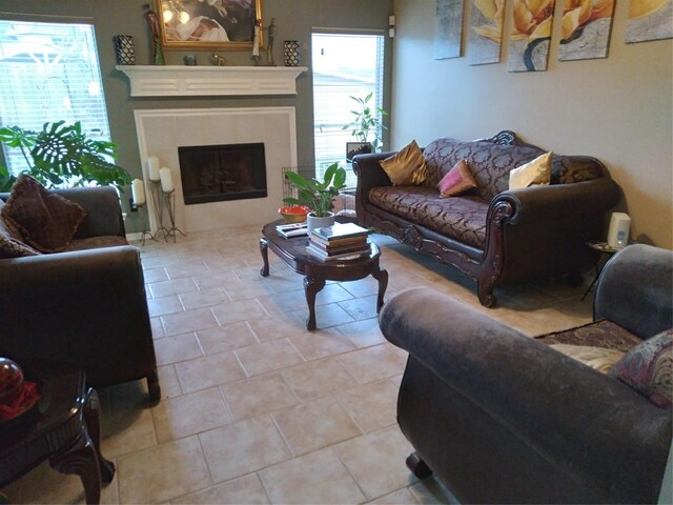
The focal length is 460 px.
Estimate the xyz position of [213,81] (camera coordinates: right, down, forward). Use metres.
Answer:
(-1.17, -1.63, 4.34)

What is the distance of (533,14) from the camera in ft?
11.2

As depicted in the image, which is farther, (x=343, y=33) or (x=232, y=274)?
(x=343, y=33)

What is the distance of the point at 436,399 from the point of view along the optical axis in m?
1.38

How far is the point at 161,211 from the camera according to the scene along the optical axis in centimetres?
452

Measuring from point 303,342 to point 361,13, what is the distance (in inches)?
152

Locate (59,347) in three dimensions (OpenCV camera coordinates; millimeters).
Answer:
(-1056, 363, 1740)

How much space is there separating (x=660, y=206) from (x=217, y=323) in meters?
2.85

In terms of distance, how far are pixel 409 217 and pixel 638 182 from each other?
1547 mm

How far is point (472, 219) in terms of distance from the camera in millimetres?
3092

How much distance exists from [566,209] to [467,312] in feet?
6.31

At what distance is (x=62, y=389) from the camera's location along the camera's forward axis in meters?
1.37

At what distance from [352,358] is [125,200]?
3.08 m

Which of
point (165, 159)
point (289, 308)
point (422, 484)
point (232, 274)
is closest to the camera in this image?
point (422, 484)

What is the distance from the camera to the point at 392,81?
523 centimetres

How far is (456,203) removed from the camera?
3.44 meters

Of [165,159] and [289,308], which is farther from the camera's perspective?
[165,159]

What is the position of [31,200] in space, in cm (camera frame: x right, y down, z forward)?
(-172, -29, 257)

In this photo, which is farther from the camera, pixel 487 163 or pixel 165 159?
pixel 165 159

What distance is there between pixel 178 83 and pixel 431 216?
8.73ft

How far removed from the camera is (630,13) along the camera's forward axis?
111 inches

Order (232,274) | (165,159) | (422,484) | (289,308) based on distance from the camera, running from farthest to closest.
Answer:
(165,159), (232,274), (289,308), (422,484)

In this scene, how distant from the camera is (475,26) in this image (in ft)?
13.0
